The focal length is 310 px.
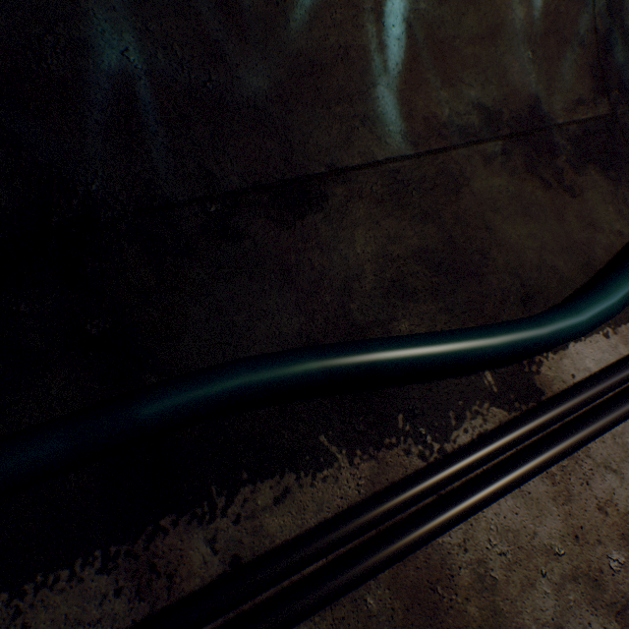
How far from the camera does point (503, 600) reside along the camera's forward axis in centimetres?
92

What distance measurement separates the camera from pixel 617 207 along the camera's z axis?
153 centimetres

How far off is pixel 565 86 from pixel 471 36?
0.60 metres

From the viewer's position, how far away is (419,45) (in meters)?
1.32

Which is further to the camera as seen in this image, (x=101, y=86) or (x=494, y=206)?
(x=494, y=206)

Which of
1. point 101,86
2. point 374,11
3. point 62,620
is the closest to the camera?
point 62,620

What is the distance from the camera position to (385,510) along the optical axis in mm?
860

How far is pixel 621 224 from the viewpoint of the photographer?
1500 millimetres

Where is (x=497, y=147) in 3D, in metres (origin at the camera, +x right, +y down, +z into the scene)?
(0.83, -0.76, 1.43)

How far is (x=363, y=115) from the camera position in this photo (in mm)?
1257

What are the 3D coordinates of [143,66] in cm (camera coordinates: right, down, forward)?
(-55, -81, 102)

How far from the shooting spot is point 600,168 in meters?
1.57

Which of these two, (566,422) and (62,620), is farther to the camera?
(566,422)

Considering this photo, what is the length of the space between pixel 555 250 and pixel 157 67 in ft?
5.54

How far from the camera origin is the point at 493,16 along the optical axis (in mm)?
1427

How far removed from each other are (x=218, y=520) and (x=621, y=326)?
169 centimetres

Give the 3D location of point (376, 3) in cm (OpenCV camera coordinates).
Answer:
(25, -123, 124)

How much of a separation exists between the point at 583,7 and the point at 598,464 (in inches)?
85.3

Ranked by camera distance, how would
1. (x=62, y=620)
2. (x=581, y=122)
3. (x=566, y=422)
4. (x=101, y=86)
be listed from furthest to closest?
(x=581, y=122)
(x=566, y=422)
(x=101, y=86)
(x=62, y=620)

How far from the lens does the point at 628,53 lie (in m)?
1.72

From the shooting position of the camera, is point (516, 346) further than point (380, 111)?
No

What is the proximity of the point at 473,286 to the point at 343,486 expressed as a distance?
0.87 meters

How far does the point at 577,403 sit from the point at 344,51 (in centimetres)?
154
